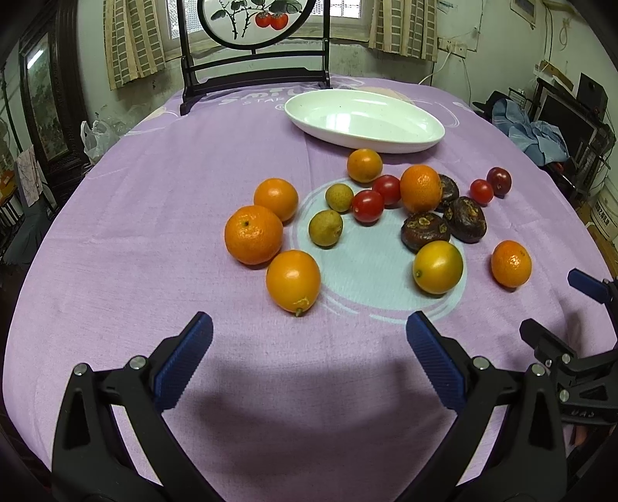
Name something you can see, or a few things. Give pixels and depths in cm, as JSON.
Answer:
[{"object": "purple tablecloth", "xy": [154, 216], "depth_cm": 21.2}, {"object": "empty white oval dish", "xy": [365, 117], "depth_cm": 36.7}, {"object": "orange kumquat", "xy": [293, 280], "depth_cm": 13.6}, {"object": "dark wooden chair", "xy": [254, 73], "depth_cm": 45.7}]

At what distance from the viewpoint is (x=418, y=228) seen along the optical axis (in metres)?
0.178

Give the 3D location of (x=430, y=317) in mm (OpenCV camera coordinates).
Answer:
(86, 51, 147)

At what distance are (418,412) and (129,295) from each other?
22.9 centimetres

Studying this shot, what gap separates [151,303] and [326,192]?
0.179 meters

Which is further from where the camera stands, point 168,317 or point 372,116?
point 372,116

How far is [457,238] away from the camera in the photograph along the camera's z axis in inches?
7.76

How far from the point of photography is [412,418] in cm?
10.3

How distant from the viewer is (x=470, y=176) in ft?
0.880

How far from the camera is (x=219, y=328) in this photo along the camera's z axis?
144 millimetres

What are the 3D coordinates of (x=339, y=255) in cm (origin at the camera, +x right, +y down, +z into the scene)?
(2.3, 0.8, 18.3)

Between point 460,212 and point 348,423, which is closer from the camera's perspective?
point 348,423

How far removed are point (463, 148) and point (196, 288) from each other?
1.410ft

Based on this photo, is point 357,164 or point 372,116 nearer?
point 357,164

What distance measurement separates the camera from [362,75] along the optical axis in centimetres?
95.6

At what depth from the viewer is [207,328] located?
0.101 meters

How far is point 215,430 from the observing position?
0.326 feet

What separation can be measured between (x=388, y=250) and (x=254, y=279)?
108 millimetres
